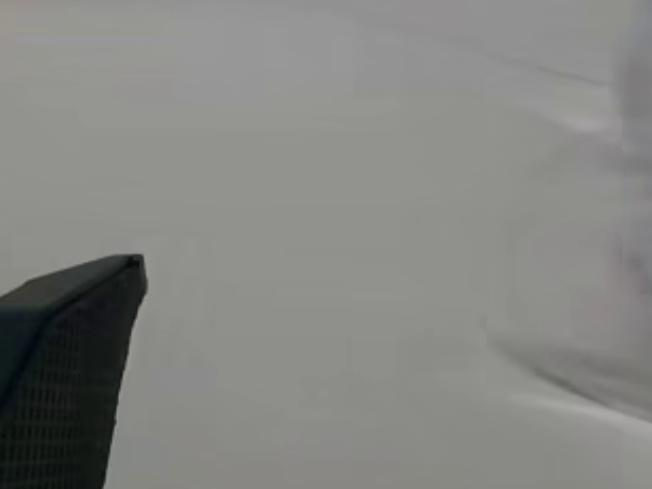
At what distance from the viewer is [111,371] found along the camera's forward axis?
91mm

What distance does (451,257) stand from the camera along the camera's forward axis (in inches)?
8.86

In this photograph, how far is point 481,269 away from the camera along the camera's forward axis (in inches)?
8.71

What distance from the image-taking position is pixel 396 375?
0.623ft

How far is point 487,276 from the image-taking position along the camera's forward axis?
219 millimetres

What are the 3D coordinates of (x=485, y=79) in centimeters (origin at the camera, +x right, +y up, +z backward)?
(6.1, 6.4, -31.8)

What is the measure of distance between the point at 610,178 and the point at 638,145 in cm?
1.4

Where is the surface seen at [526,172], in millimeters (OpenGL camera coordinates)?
(63, 23, -263)

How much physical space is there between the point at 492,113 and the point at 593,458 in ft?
0.503

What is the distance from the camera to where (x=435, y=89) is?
309 millimetres

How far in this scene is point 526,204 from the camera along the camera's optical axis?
0.811 feet

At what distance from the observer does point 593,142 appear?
0.281 meters

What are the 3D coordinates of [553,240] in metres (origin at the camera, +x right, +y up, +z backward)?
(0.064, 0.001, -0.233)

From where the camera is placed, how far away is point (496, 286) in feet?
0.707
